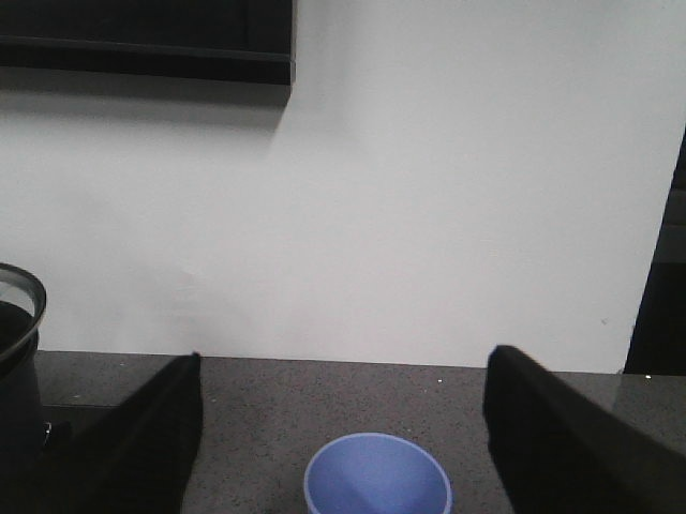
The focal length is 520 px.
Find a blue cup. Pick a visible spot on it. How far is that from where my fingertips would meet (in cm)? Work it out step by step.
Where the fingertips would meet: pixel (350, 387), depth: about 11.7 cm
Blue cup: pixel (376, 477), depth: about 33.4 cm
Ahead = object depth - fingertip depth = 33.4 - 11.7 = 21.7 cm
Right of the fingertips: about 1.8 cm
Down from the fingertips: about 11.5 cm
Straight-line distance = sqrt(ahead^2 + right^2 + down^2) = sqrt(21.7^2 + 1.8^2 + 11.5^2) = 24.6 cm
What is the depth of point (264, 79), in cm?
43.2
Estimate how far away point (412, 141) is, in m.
0.510
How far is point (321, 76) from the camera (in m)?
0.489
